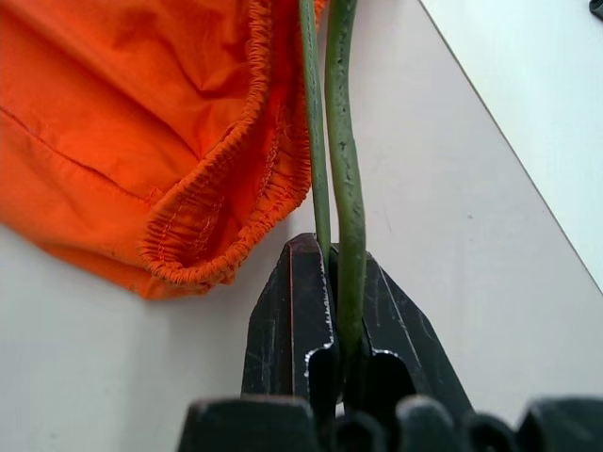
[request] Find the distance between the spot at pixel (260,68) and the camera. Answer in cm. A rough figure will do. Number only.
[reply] 10
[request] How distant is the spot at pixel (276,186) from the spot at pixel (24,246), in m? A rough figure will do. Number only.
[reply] 0.11
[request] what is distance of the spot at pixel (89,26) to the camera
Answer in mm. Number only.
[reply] 158
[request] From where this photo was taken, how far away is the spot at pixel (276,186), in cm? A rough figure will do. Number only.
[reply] 11
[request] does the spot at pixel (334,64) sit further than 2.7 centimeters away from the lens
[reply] yep
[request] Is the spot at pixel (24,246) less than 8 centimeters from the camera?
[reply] nope
